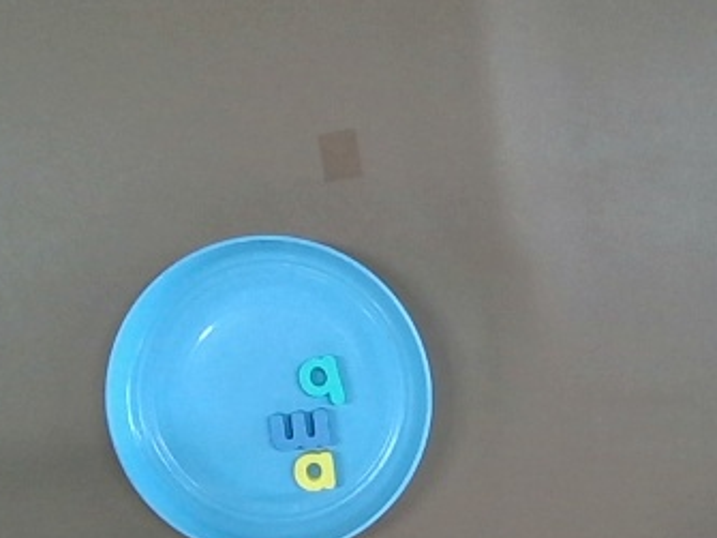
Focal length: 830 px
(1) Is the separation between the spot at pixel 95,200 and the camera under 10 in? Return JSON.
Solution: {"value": false}
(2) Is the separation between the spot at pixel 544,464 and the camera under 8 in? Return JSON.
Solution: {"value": false}
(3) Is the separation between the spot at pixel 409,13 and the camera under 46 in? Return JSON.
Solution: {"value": true}
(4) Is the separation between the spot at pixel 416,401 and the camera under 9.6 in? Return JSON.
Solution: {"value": false}
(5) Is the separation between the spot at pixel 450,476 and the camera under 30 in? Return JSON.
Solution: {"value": true}
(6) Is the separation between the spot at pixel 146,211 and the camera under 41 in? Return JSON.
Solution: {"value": true}
